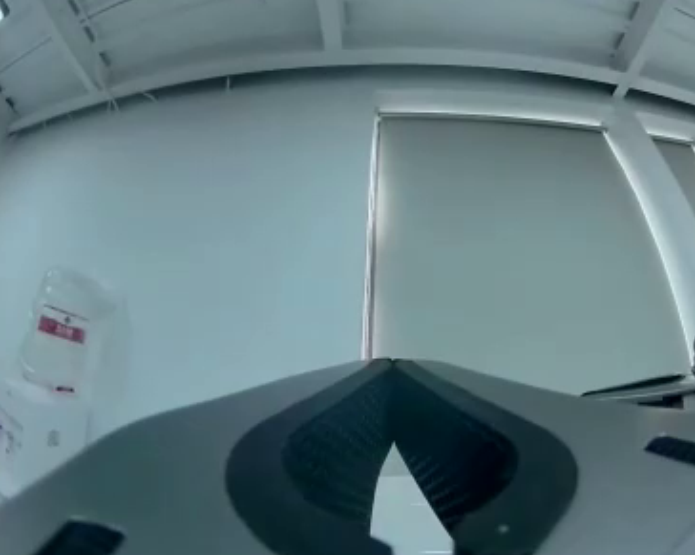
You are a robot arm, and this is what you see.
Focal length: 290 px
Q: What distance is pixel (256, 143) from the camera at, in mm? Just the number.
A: 1392
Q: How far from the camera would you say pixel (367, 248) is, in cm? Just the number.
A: 111.2
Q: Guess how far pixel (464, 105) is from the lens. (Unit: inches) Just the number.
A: 55.9
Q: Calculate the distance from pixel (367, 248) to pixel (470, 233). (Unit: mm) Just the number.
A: 499
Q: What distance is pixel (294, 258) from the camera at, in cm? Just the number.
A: 112.9
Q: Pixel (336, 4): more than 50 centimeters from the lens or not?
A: yes
